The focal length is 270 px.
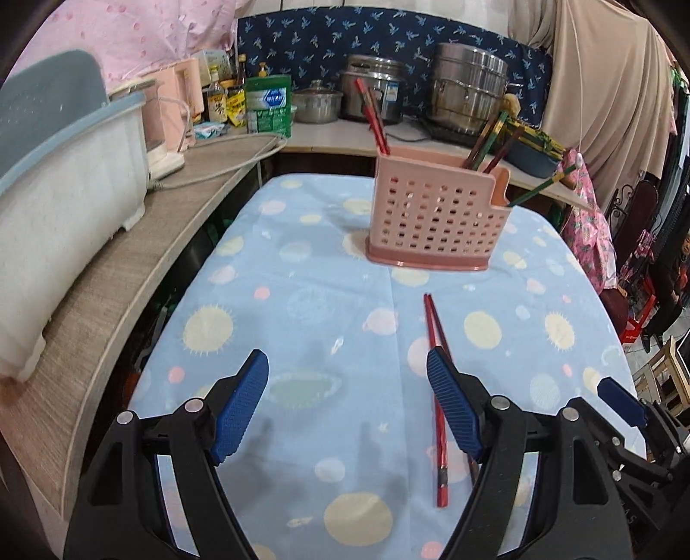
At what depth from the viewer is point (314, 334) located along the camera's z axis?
27.0 centimetres

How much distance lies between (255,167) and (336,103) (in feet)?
1.327

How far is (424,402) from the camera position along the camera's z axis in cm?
22.1

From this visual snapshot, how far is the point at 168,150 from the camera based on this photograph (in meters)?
0.477

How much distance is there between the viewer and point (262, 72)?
29.79 inches

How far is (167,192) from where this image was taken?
1.181ft

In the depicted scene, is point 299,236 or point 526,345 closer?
point 526,345

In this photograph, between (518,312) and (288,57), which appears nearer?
(518,312)

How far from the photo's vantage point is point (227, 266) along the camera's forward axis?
0.332m

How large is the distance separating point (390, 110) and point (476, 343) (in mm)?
851

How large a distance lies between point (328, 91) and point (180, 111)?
19.46 inches

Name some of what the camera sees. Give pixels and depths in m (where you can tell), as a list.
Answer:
- green tin (268, 105): 0.537 m
- pink perforated utensil basket (432, 219): 0.304 m
- rice cooker (379, 96)
- wooden counter (129, 268): 0.233 m
- pink kettle (173, 112): 0.432 m
- blue dotted tablecloth (302, 309): 0.292 m

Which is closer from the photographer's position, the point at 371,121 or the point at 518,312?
the point at 371,121

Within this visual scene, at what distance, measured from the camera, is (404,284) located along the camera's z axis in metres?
0.327

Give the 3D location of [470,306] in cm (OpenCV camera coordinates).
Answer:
(15.5, 3.5, 30.5)

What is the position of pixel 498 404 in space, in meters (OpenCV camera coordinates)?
(0.050, 0.041, 0.069)

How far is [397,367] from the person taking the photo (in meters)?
0.248

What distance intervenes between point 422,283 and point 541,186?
20.3cm
